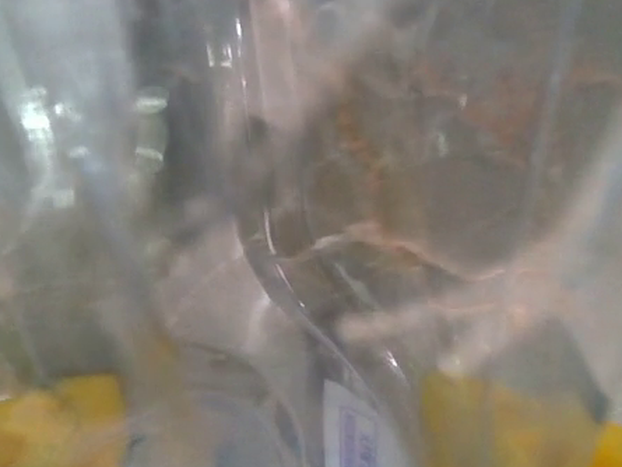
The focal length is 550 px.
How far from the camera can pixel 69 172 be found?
0.07 meters

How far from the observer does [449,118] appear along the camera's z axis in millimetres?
82

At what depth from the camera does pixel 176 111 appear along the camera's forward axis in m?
0.07

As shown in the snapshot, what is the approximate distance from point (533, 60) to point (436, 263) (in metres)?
0.04

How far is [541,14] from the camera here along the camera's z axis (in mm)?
76

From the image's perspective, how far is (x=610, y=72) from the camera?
85 millimetres

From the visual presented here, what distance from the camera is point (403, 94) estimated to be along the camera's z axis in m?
0.08

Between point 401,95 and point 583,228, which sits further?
point 583,228

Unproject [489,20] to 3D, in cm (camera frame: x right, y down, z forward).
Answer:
(2.5, -2.9, 7.5)

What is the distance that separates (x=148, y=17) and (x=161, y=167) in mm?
20

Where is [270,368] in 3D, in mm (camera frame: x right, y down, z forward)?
(-8, 24, 102)

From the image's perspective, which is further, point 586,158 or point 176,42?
point 586,158

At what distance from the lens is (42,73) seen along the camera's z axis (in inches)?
2.44

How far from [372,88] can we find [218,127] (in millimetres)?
22

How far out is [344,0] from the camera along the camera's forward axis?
2.66 inches

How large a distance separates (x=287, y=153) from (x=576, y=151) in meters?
0.05

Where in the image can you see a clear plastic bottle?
[243,210]
